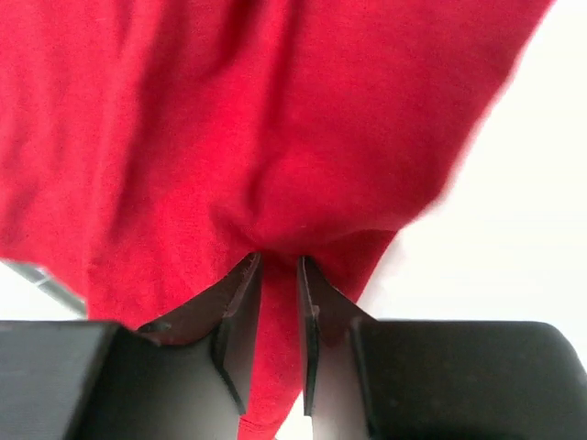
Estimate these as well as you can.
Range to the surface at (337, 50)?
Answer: 0.112 m
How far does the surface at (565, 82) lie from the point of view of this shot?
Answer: 0.091 m
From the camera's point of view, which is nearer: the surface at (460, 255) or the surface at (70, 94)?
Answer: the surface at (460, 255)
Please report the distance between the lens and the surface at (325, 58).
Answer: 0.115 m
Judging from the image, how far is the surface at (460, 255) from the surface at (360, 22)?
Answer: 0.082 m
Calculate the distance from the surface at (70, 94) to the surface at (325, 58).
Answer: 0.126 m
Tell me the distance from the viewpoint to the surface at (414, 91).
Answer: 0.108 m
